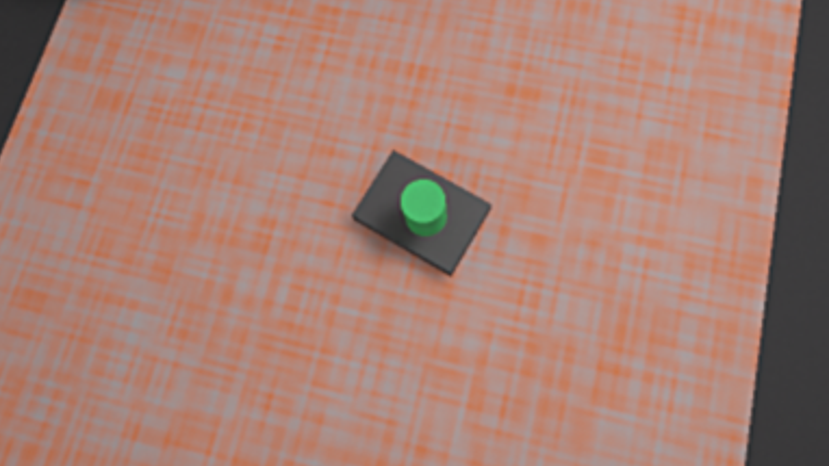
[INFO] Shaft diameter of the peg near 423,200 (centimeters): 2.2 centimeters
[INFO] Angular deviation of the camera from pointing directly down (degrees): 13 degrees
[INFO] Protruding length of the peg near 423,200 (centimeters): 3.2 centimeters
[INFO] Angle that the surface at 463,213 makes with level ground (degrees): 0 degrees
